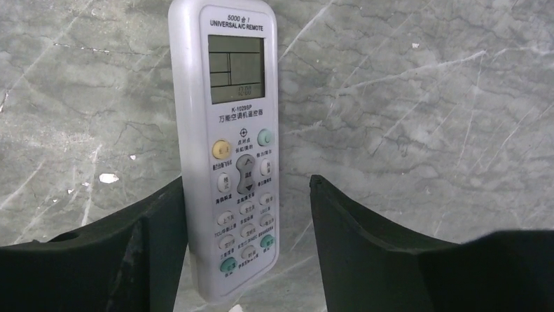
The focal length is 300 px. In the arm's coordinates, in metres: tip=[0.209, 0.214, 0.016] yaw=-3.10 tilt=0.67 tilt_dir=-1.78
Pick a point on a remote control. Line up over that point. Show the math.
Remote control: at (223, 27)
Where the gripper would land: (250, 180)
Error right in the image: about -0.012 m
Error up in the image: about 0.068 m
Image right, in the arm's axes = (cos(yaw), sin(yaw)) = (cos(-3.10), sin(-3.10)) = (-0.999, -0.042)
Image up, in the arm's axes = (-sin(yaw), cos(yaw)) = (0.042, -0.999)
Move = error right * image right + error up * image up = -0.012 * (-0.999, -0.042) + 0.068 * (0.042, -0.999) = (0.015, -0.067) m
Goal = tip + move = (0.209, 0.214) + (0.015, -0.067) = (0.224, 0.147) m
Distance to move = sqrt(0.015^2 + (-0.067)^2) = 0.069 m
Lined up before moving (within 0.02 m)? 0.069 >= 0.02, so no
